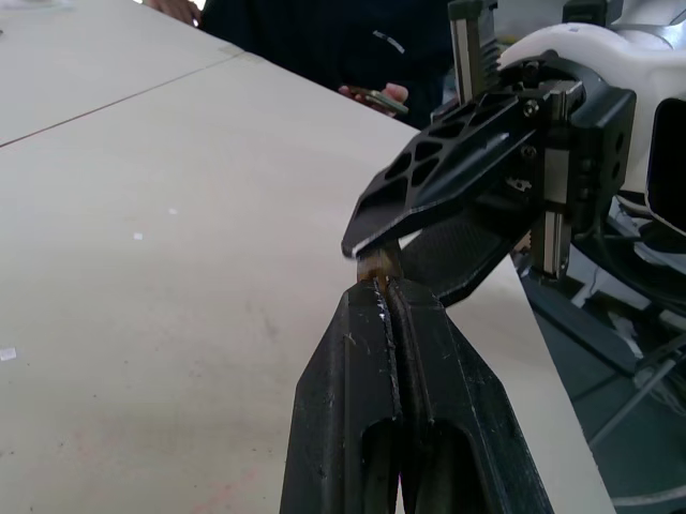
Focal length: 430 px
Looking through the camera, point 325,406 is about 0.060 m away.
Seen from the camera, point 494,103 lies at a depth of 0.129 m.
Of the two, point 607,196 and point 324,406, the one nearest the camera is point 324,406.
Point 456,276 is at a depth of 0.125 m.
